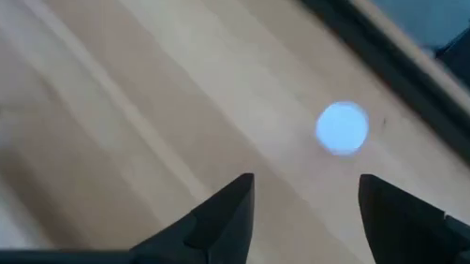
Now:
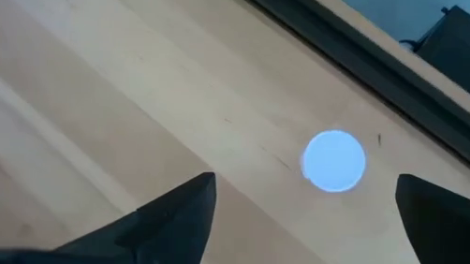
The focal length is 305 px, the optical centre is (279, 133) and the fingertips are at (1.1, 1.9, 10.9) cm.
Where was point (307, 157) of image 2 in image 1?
[319, 123]
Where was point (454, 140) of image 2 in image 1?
[447, 131]
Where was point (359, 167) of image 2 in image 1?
[362, 135]
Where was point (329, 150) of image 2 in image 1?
[339, 118]
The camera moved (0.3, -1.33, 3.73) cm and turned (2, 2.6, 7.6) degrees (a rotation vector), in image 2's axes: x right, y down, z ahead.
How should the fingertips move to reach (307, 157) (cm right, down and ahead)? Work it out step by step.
In image 1: (319, 123)
Lens distortion: small
Corrected for the turn = (319, 123) rotated by (-2, -2.6, -7.6) degrees = (304, 129)
Shift in y = 129 - 157 = -28 px
Pixels from centre = 129 - 133 = -4 px
Depth = (focal length × move down - pixels from centre × move ahead) / shift = (305 × (-1.33) - (-4) × 3.73) / (-28) = (-405.65 - (-14.92)) / (-28) = -390.73 / (-28) = 14.0 cm
Right of the camera = (x - centre x) × depth / focal length = (307 - 279) × 14.0 / 305 = 1.3 cm
Down from the camera = (y - centre y) × depth / focal length = (157 - 133) × 14.0 / 305 = 1.1 cm
From the fingertips = (right, down, depth) - fingertips = (1.3, 1.1, 14.0) - (1.1, 1.9, 10.9) = (0.2, -0.8, 3.1) cm
Would closing now pinch that exact spot? no
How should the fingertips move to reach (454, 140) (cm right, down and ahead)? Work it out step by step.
In image 1: (447, 131)
Lens distortion: small
Corrected for the turn = (447, 131) rotated by (-2, -2.6, -7.6) degrees = (428, 121)
Shift in x = 428 - 454 = -26 px
Pixels from centre = 428 - 279 = 149 px
Depth = (focal length × move right - pixels from centre × move ahead) / shift = (305 × 0.3 - 149 × 3.73) / (-26) = (91.5 - 555.77) / (-26) = -464.27 / (-26) = 17.9 cm
Right of the camera ≈ 10.5 cm
Down from the camera ≈ 0.4 cm
From the fingertips = (right, down, depth) - fingertips = (10.5, 0.4, 17.9) - (1.1, 1.9, 10.9) = (9.4, -1.5, 7.0) cm
Would closing now pinch that exact spot? no
